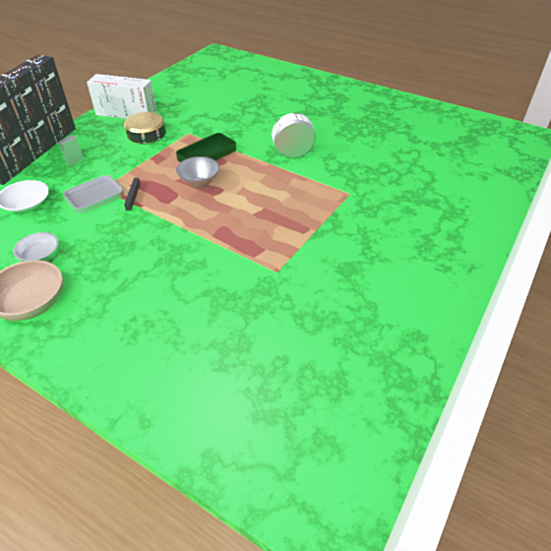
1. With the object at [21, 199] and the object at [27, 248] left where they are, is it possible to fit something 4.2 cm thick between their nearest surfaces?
Yes
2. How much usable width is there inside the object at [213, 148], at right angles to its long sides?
5.5 cm
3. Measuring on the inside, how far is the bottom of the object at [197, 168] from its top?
3.1 cm
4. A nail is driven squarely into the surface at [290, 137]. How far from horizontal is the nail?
0 deg
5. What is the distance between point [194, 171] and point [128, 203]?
14.8 cm
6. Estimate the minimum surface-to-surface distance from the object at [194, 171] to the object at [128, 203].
7.6 cm
